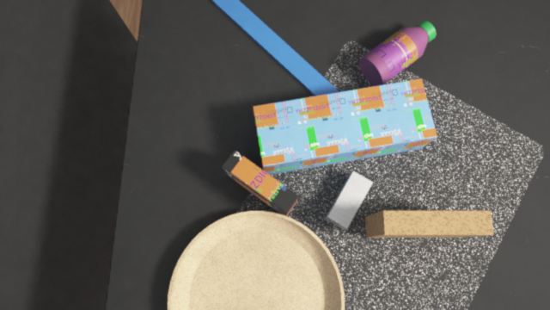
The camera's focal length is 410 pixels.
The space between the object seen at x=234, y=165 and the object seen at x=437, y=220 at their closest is 97 mm.
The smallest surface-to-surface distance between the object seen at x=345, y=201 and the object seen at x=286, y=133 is 19 mm.
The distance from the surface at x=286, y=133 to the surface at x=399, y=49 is 202 mm.
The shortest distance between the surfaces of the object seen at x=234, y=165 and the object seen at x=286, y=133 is 4 mm.
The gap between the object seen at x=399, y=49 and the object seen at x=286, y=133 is 14 mm.
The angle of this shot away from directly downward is 13°.
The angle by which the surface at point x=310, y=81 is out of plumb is 90°.
